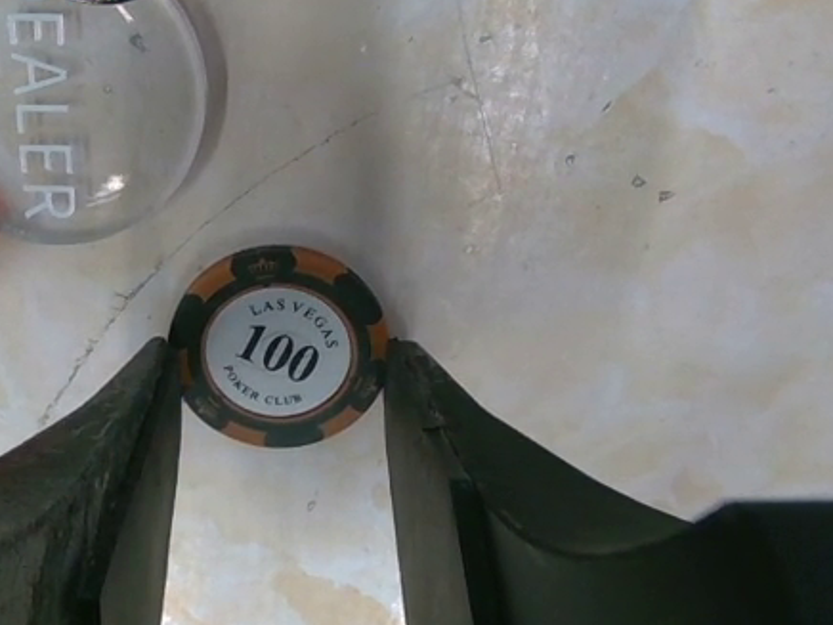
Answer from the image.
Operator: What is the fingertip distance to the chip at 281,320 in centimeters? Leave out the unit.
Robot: 0.8
